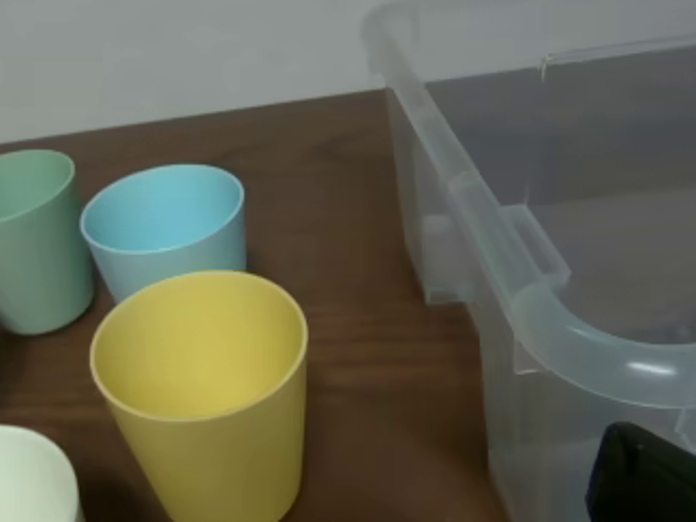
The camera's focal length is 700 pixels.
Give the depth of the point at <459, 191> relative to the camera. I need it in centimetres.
22.1 cm.
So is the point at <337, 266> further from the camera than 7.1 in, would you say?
Yep.
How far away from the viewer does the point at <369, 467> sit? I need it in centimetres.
29.6 cm.
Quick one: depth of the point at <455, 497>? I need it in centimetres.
28.4 cm.
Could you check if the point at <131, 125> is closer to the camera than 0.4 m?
Nope.
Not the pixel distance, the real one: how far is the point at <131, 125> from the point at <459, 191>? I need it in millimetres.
435 mm.
